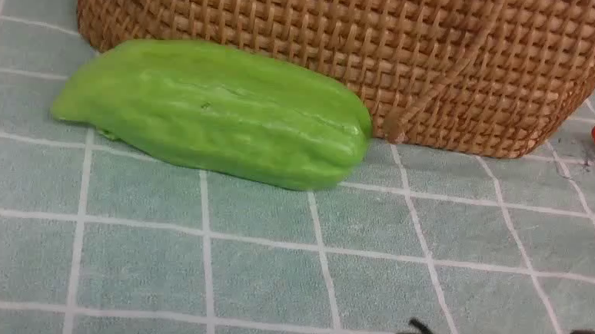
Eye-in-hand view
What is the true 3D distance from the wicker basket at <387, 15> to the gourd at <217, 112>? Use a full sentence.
In the real scene, the wicker basket at <387, 15> and the gourd at <217, 112> are separated by 8.5 centimeters, point to point.
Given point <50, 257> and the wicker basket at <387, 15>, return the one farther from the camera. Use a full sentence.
Of point <50, 257> and the wicker basket at <387, 15>, the one sitting further away is the wicker basket at <387, 15>.
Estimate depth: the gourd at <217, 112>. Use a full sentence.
The gourd at <217, 112> appears at a camera distance of 26.6 centimeters.
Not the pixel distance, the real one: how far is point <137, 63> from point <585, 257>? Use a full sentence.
The distance from point <137, 63> to point <585, 257> is 21.6 centimeters.
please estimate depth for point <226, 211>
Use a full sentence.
The distance from the camera to point <226, 211> is 27.4 centimeters.
